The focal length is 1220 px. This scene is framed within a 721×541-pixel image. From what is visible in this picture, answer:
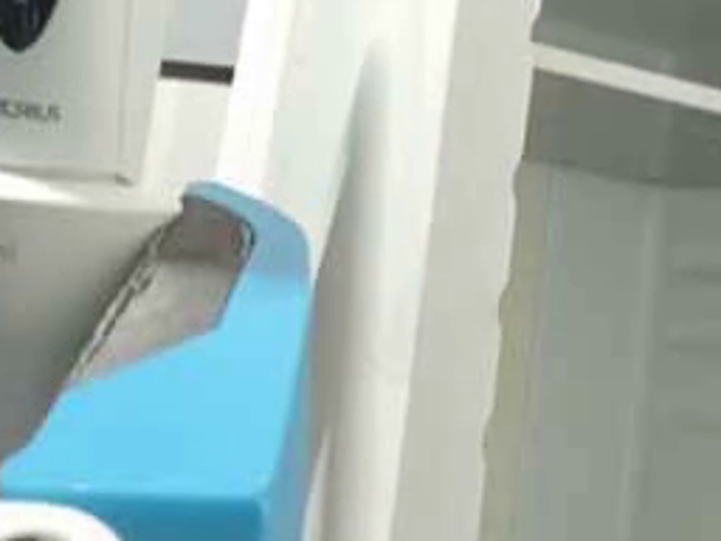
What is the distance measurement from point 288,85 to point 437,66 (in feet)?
0.183

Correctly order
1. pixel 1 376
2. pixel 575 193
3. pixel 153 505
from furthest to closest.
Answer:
pixel 575 193, pixel 1 376, pixel 153 505

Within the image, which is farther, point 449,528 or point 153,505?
point 449,528

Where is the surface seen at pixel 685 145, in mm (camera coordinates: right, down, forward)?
(161, -62, 596)

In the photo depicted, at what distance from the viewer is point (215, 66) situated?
44.2 cm

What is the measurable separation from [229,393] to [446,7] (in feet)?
1.139

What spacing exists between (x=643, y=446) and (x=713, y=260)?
0.404ft

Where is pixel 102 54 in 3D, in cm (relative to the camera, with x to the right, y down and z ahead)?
(-2.6, -2.2, 12.4)

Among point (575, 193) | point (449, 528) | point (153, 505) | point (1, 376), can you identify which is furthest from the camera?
point (575, 193)

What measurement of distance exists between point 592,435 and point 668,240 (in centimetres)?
12.8

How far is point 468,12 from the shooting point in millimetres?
418

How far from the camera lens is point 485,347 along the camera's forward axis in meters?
0.425

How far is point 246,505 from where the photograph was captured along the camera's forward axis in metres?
0.078

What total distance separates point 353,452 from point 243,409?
0.357 m

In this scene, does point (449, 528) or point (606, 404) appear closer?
point (449, 528)

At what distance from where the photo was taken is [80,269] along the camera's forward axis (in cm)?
12.3

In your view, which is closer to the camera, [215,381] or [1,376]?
[215,381]

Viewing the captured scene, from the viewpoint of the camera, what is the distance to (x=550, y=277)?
0.745 m

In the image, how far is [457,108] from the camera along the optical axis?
417mm

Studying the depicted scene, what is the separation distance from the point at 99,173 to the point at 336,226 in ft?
1.169

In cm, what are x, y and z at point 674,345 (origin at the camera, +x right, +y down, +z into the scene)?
(19.0, 4.5, 74.6)

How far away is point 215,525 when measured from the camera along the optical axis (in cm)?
7.8

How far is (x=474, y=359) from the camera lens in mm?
424
